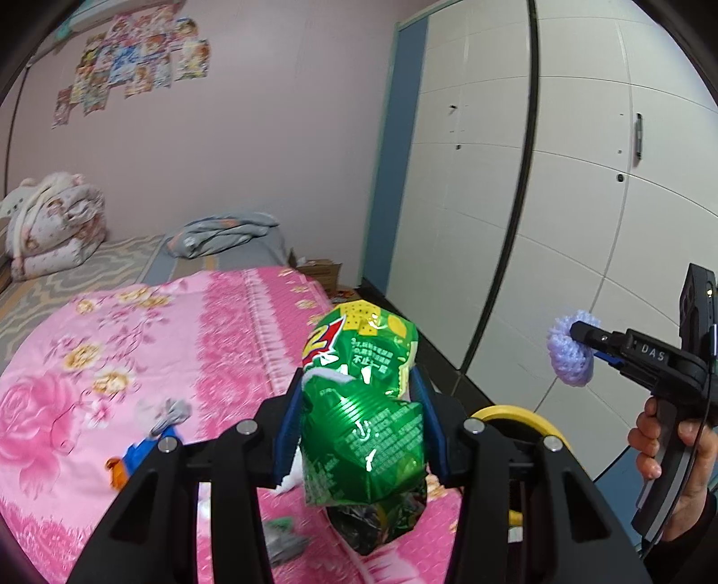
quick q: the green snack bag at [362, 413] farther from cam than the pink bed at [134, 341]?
no

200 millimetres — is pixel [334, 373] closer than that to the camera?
yes

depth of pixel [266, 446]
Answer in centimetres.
about 6.8 centimetres

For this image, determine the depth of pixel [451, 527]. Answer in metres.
about 0.243 metres

